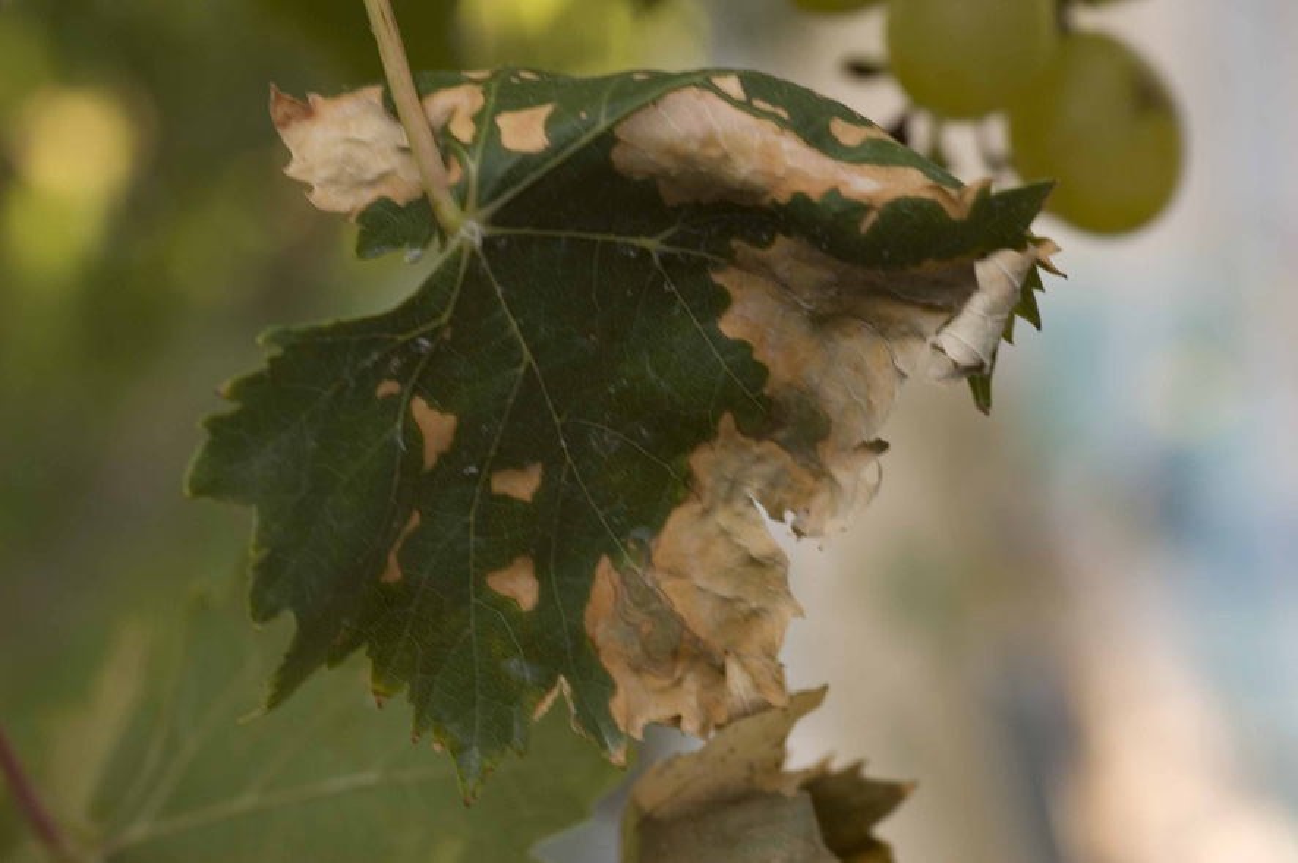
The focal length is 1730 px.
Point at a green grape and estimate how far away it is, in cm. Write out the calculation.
Pixel: (1099, 135)
Endpoints: (1070, 37), (1128, 229)
Apparent size = sqrt((1128 - 1070)^2 + (229 - 37)^2) = 201 px
Actual size ≈ 1.9 cm
Depth = focal length * actual size / apparent size = 1730 * 1.9 / 201 = 16.4 cm
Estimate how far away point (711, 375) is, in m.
0.111
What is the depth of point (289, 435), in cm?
10.8
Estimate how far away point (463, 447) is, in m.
0.113
